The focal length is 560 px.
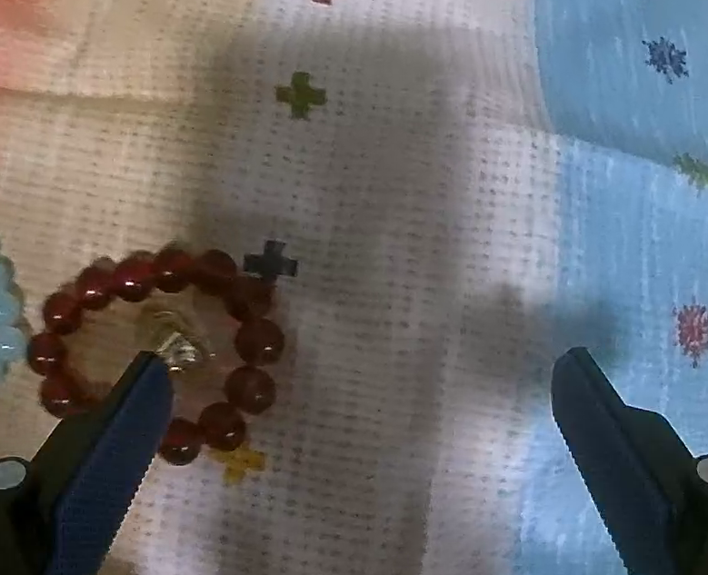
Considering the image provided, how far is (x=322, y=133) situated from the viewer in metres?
0.172

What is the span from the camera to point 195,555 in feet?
0.455

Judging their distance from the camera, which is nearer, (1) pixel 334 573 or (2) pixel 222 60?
(1) pixel 334 573

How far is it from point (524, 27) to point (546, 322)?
0.118 meters

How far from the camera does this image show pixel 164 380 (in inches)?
4.31

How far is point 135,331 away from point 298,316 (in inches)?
1.90

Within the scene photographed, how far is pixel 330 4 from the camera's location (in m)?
0.186

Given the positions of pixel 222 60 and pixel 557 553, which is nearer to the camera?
pixel 557 553

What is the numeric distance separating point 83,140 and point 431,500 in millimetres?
156

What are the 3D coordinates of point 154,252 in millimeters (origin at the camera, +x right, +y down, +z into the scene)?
(-60, -10, 161)

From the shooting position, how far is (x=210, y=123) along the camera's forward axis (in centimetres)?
17.1

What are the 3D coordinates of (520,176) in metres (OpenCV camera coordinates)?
(0.050, -0.033, 0.162)

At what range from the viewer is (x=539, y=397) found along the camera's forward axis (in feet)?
0.506

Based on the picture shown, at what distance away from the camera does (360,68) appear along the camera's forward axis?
0.581ft

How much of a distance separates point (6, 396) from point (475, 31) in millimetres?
206

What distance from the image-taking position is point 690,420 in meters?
0.156

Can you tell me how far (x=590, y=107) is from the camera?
18.2cm

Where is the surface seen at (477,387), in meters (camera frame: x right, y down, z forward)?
(0.035, 0.029, 0.154)

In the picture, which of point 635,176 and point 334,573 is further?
point 635,176

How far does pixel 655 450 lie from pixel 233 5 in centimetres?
19.0

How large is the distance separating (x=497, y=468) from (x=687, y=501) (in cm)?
8.3
